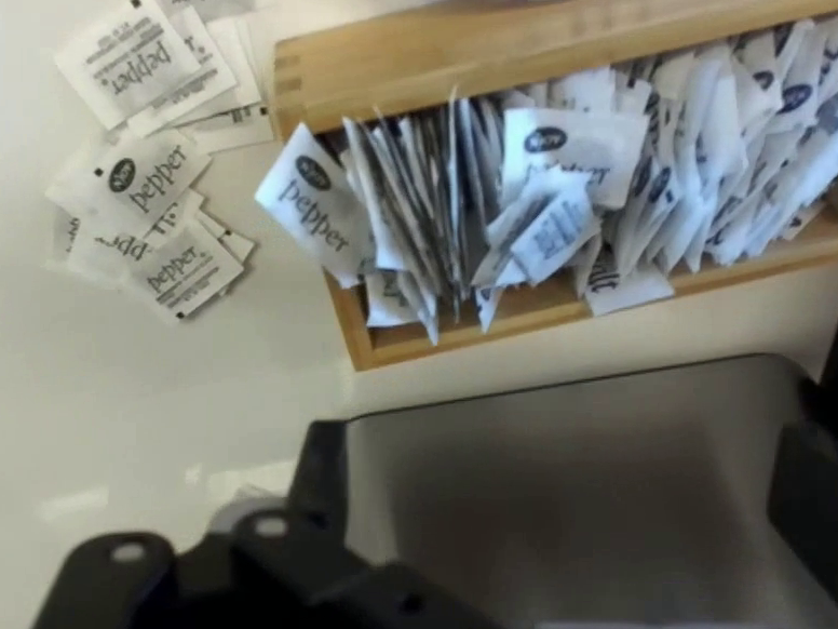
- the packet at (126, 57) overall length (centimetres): 3.7
